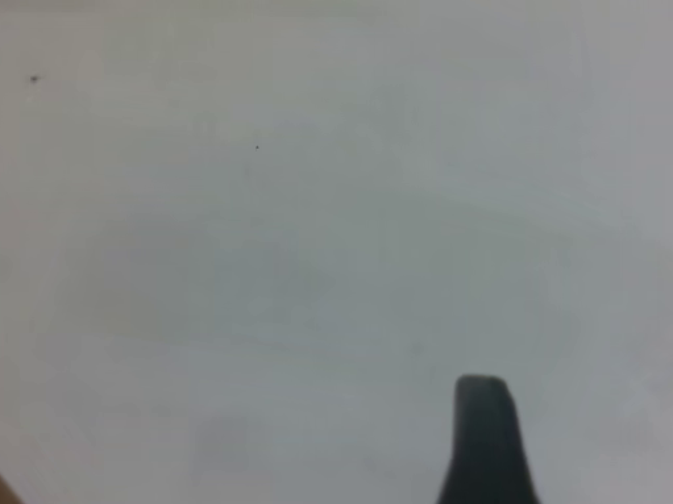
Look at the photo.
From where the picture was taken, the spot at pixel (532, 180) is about 0.538 meters away.
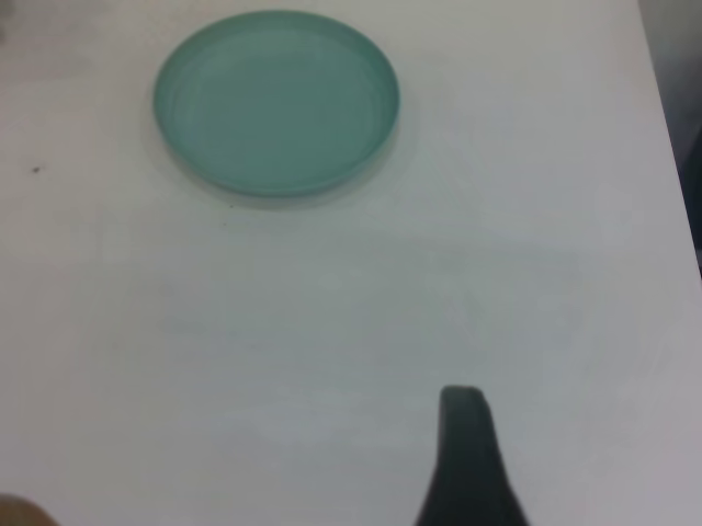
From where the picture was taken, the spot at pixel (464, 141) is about 0.575 meters away.
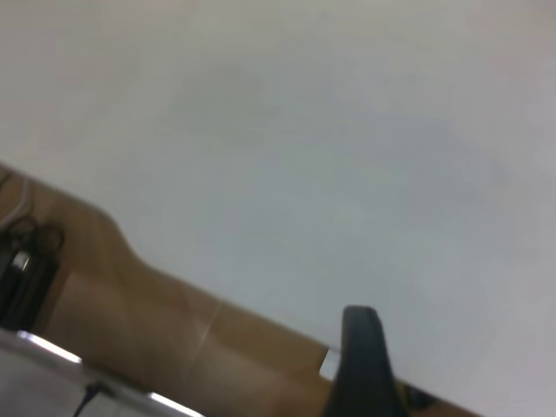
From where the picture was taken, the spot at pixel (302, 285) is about 0.412 meters away.
